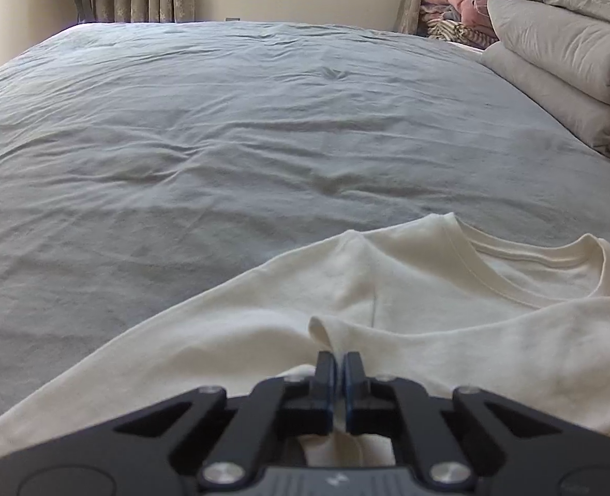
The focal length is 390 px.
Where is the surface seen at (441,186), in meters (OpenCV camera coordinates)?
(0.125, -0.058, 0.338)

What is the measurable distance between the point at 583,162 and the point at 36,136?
75.0cm

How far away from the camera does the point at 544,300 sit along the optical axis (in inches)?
8.85

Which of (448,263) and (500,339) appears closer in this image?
(500,339)

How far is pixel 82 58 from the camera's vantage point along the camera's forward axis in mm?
770

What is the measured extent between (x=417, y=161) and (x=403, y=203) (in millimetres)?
86

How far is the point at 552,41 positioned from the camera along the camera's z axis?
58.5 cm

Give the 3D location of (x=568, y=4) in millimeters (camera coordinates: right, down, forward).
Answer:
(563, -553, 577)

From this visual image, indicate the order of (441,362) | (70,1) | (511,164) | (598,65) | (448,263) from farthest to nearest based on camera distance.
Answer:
1. (70,1)
2. (598,65)
3. (511,164)
4. (448,263)
5. (441,362)

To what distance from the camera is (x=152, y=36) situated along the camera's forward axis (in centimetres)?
95.3

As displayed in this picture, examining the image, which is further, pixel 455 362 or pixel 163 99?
pixel 163 99

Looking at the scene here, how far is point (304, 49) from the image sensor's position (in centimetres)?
76.8

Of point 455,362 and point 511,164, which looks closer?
point 455,362

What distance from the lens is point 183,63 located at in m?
0.653

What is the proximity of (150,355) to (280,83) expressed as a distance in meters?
0.486

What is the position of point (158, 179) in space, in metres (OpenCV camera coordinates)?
(-0.128, -0.060, 0.317)

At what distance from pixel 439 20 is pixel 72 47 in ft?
5.279

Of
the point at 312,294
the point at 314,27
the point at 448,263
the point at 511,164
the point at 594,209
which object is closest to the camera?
the point at 312,294

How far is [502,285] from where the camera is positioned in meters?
0.233

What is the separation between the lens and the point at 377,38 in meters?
1.001

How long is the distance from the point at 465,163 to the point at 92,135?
16.73 inches

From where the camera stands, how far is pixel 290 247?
0.259 m

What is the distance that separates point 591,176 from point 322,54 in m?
0.562
